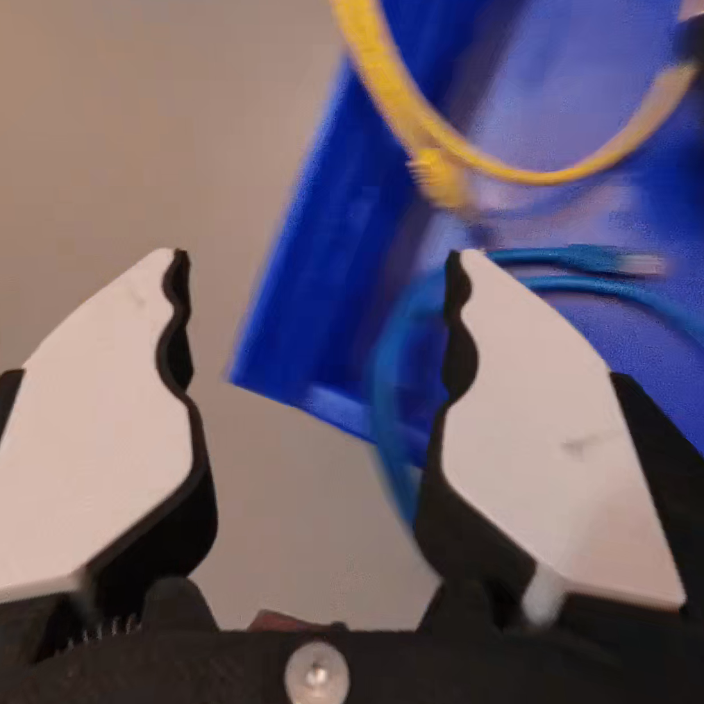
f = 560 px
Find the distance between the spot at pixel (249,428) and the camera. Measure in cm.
31.8 centimetres from the camera.
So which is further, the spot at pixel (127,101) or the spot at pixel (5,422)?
The spot at pixel (127,101) sits farther back.
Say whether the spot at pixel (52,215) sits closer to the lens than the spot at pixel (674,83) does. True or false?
false
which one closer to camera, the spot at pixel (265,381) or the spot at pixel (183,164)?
That would be the spot at pixel (265,381).
